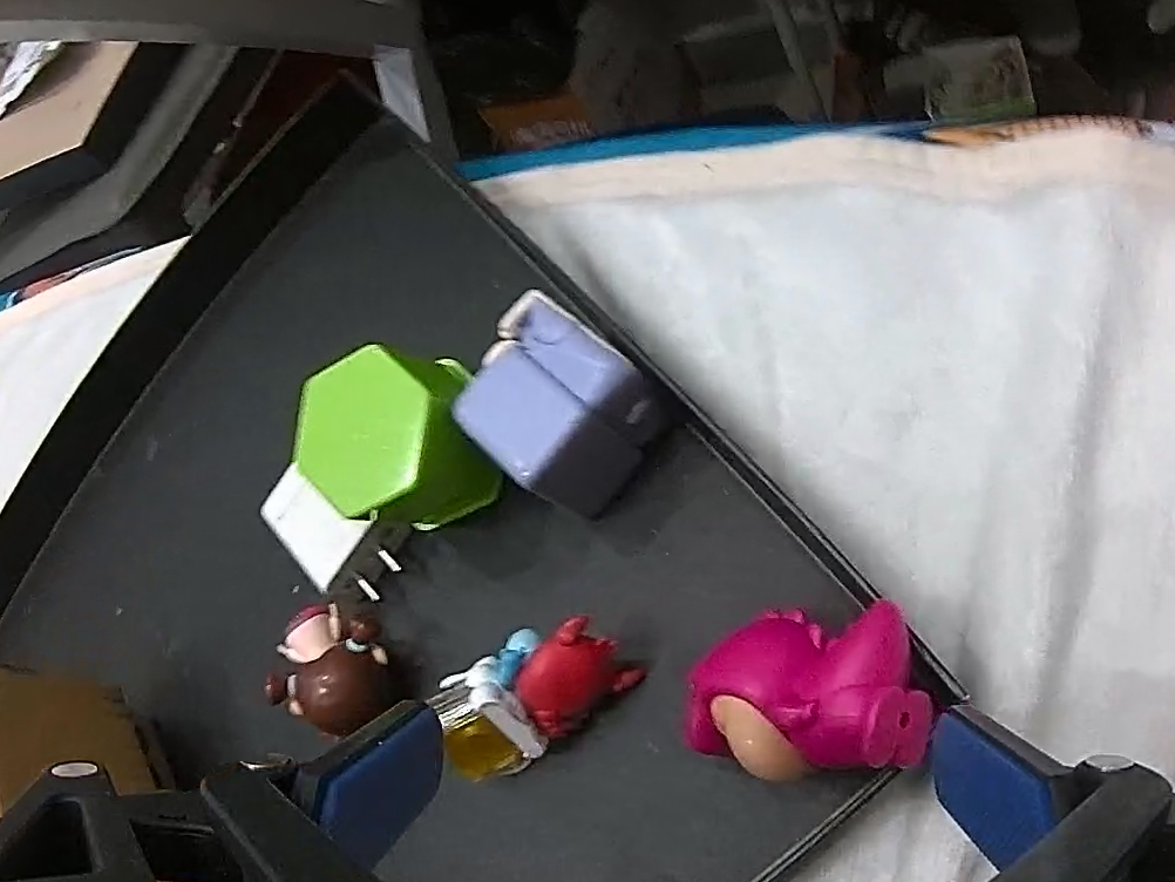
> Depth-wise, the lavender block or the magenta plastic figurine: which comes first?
The magenta plastic figurine
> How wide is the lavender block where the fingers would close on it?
5.4 cm
